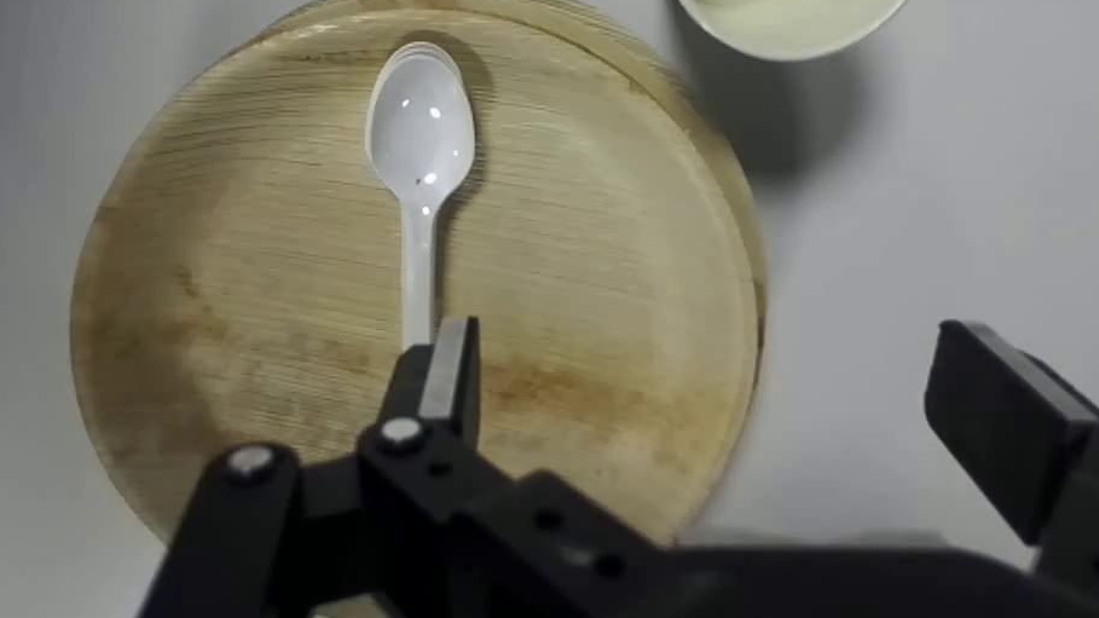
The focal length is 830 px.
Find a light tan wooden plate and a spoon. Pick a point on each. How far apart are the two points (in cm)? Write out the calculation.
Light tan wooden plate: pixel (236, 293), depth ≈ 31.5 cm
Spoon: pixel (418, 109), depth ≈ 28.8 cm
Gap across the image ≈ 9.8 cm
Depth gap = 31.5 − 28.8 = 2.7 cm
Straight-line distance = √(gap across the image² + depth gap²) = √(9.8² + 2.7²) = 10.2 cm
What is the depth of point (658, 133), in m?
0.293
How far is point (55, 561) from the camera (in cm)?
38.9
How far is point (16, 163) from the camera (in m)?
0.329
